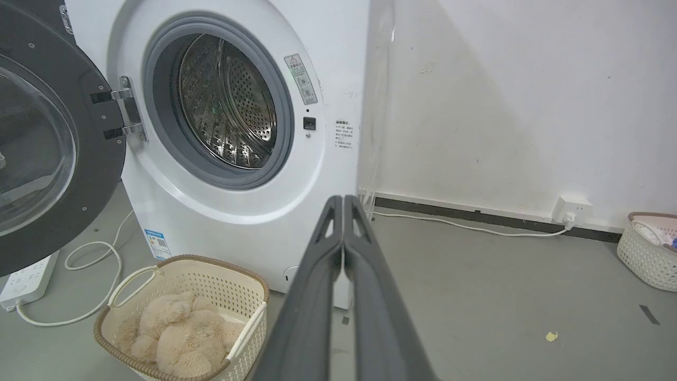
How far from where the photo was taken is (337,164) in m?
0.46

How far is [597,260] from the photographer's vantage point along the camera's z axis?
82.1 centimetres

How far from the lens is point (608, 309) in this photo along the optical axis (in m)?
0.66

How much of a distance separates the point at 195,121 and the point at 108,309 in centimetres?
44.0

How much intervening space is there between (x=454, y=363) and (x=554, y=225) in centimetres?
68.7

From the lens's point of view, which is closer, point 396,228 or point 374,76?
point 374,76

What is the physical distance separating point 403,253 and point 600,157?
702 mm

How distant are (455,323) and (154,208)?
2.683 ft

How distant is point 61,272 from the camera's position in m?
0.75

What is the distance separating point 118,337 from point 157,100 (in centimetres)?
48.5

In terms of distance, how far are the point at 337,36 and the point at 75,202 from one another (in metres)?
0.58

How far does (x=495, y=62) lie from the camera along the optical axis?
76.4 centimetres

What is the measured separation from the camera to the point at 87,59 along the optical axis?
1.501ft

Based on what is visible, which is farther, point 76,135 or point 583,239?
point 583,239

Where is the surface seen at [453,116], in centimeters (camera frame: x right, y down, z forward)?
(38.5, -23.4, 86.0)

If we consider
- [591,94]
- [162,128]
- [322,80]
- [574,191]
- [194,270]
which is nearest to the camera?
[322,80]

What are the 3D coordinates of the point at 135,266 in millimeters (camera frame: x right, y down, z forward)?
(-619, 246, 777)

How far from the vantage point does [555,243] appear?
900 millimetres

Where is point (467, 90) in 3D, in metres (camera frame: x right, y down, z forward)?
(0.412, -0.307, 0.816)

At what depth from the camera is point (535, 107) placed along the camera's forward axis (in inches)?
31.02

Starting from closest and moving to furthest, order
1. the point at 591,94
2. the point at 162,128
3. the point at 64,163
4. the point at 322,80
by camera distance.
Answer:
the point at 322,80 < the point at 64,163 < the point at 162,128 < the point at 591,94

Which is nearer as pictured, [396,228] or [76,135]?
[76,135]

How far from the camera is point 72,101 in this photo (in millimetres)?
445
